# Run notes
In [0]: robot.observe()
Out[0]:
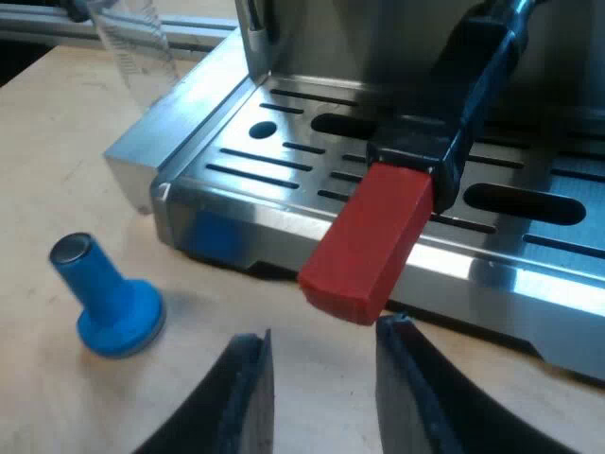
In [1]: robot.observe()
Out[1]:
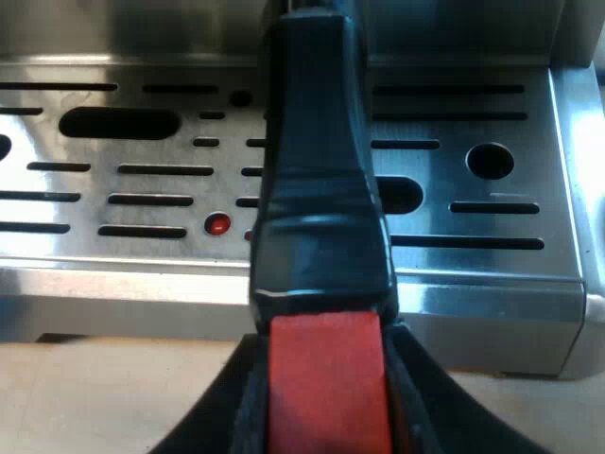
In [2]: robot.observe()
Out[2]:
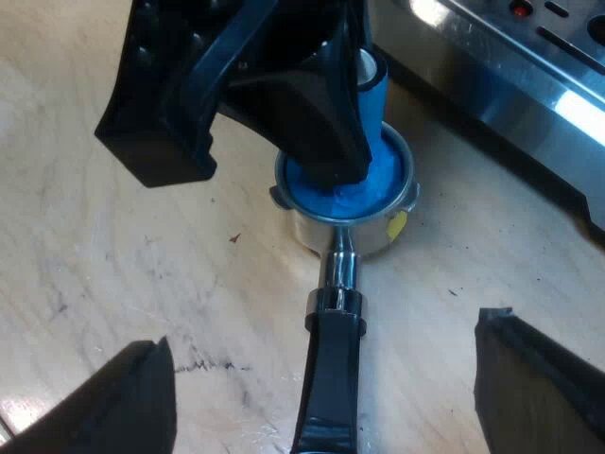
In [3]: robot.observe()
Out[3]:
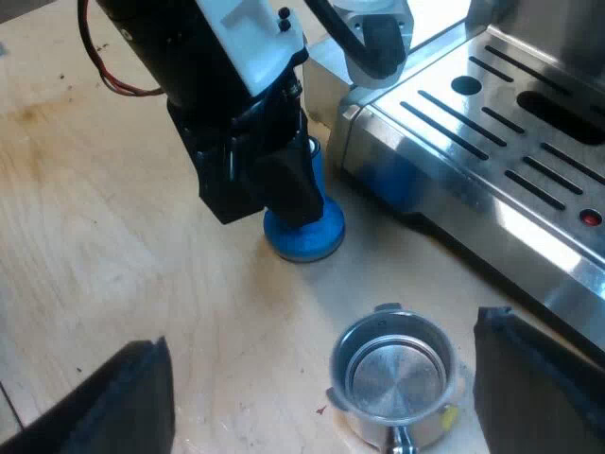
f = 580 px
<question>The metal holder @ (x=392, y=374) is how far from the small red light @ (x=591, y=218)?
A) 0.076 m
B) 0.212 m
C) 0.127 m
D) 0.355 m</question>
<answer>C)</answer>
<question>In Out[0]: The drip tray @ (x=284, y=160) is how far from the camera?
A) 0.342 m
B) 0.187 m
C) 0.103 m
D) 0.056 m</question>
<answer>A)</answer>
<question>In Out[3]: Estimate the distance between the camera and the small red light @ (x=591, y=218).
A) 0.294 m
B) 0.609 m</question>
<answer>A)</answer>
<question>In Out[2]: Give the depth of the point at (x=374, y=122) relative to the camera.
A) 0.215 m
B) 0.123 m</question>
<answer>A)</answer>
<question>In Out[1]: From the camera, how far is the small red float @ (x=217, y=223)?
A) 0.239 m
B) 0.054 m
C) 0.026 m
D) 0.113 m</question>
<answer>A)</answer>
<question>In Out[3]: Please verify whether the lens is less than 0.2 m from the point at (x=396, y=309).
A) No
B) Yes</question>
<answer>A)</answer>
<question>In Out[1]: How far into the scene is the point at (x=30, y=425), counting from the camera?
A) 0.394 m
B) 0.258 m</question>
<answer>B)</answer>
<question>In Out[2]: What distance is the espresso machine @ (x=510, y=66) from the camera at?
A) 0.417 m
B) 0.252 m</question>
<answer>B)</answer>
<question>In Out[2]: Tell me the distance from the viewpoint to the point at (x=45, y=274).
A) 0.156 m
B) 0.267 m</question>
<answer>B)</answer>
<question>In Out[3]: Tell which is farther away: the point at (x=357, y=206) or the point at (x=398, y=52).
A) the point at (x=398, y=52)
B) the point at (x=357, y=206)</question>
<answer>B)</answer>
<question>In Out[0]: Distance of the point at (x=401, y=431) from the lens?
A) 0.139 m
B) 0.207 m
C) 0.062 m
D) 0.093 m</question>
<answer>D)</answer>
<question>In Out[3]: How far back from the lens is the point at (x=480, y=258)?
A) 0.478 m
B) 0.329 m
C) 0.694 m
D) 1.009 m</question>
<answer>B)</answer>
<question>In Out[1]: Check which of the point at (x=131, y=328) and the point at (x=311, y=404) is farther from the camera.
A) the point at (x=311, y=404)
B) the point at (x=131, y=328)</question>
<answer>B)</answer>
